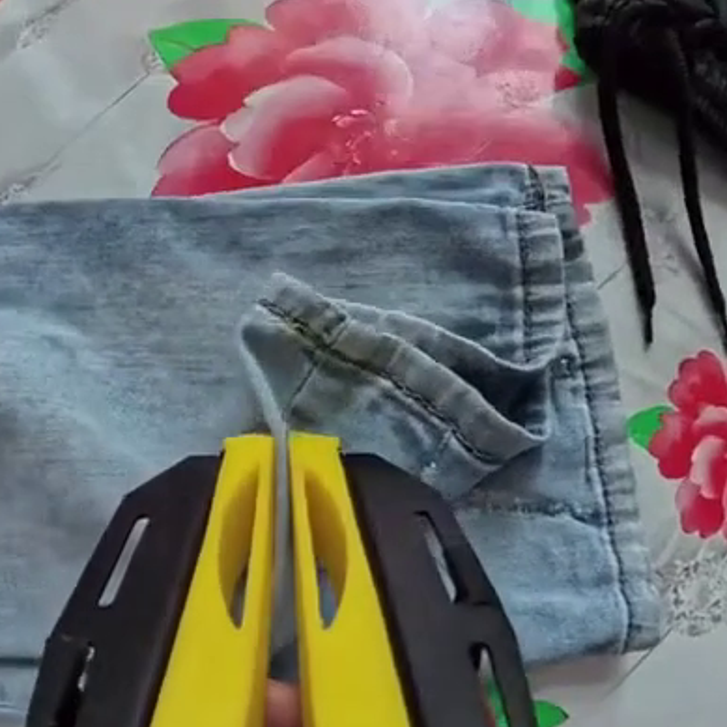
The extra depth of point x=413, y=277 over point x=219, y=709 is 133mm.
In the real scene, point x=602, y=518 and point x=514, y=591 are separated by 40mm, point to point.
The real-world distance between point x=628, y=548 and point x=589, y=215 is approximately 125mm.
